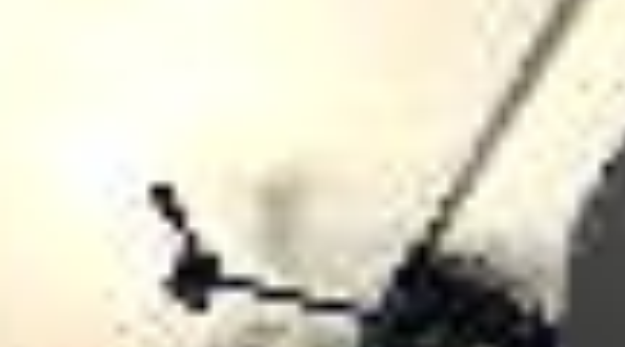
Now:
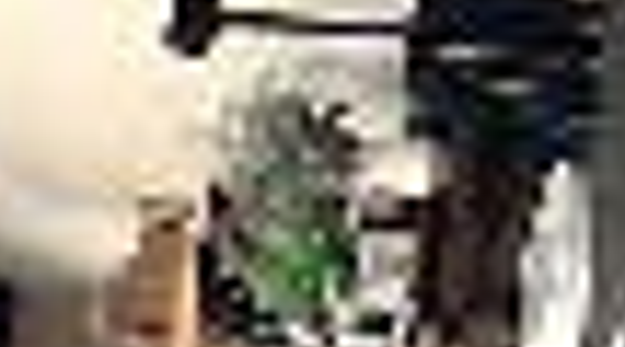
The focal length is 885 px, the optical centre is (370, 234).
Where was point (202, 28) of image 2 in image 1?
[199, 286]
